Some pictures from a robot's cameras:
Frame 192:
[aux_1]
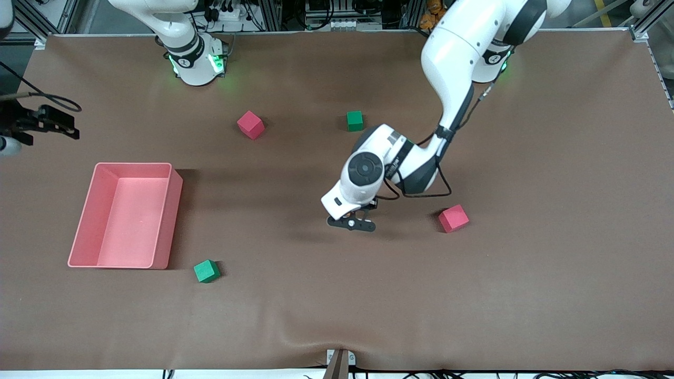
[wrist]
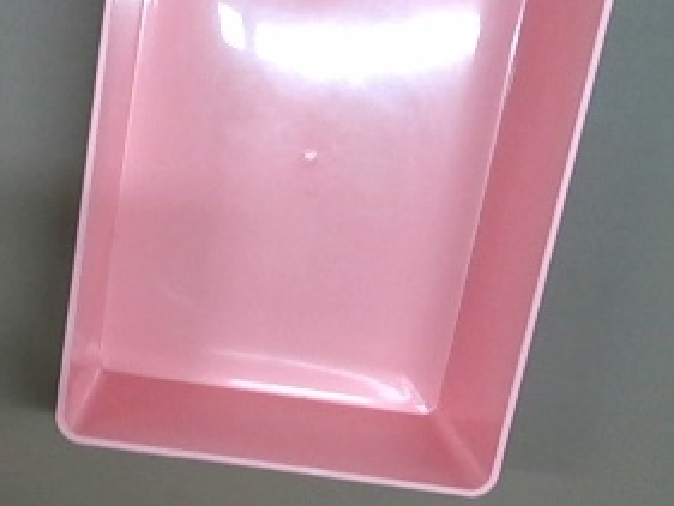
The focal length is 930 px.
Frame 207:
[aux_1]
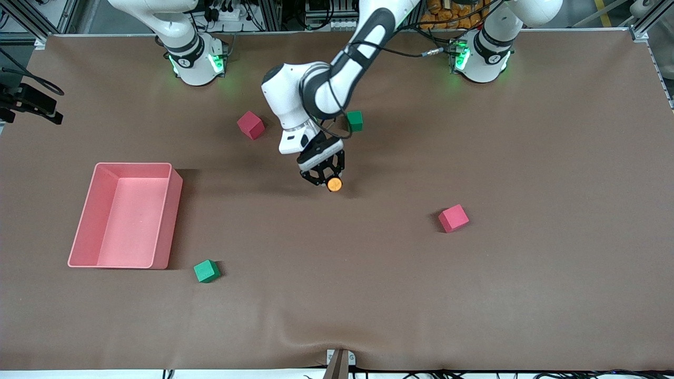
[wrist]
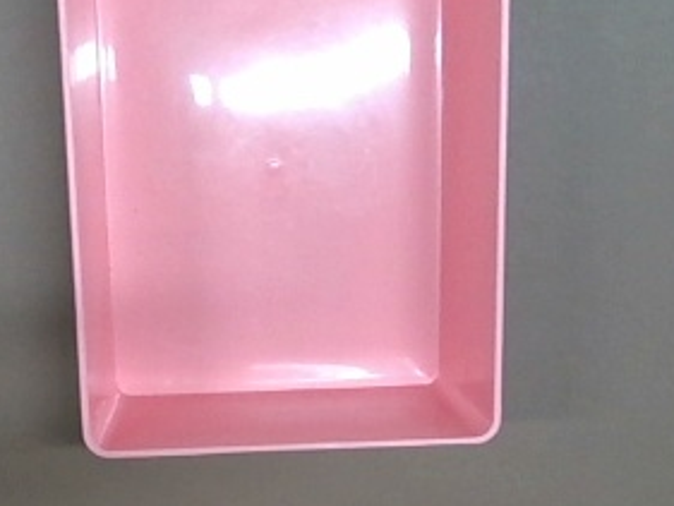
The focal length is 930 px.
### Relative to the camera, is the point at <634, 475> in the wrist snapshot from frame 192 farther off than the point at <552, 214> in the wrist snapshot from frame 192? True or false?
true

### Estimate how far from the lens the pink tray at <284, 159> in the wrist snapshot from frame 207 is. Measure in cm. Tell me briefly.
60.7 centimeters or so.

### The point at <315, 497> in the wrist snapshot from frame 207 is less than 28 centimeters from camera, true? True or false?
false

